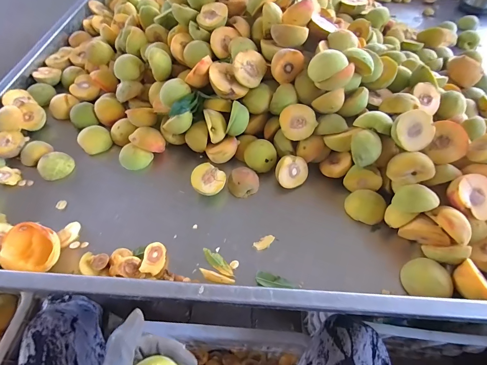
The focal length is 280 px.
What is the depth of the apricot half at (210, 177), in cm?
49.1
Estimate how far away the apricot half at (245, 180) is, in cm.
49.5
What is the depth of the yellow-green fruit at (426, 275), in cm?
39.6
